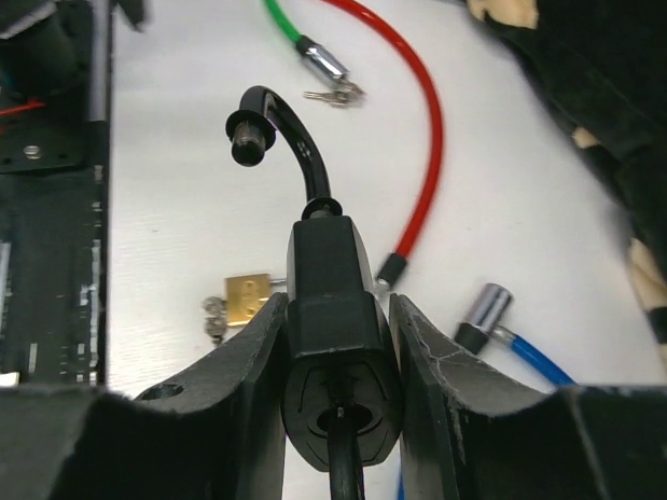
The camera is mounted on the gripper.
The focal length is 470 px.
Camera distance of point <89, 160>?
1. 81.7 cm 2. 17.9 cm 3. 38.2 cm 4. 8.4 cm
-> 3
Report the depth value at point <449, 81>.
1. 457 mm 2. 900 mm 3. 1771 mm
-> 1
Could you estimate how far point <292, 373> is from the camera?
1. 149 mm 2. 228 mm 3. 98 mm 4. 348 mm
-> 3
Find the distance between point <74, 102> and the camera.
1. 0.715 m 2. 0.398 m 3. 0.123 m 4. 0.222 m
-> 2
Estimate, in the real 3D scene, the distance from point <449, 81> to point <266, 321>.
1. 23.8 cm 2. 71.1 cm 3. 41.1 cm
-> 3
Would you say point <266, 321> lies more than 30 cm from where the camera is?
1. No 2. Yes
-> 1
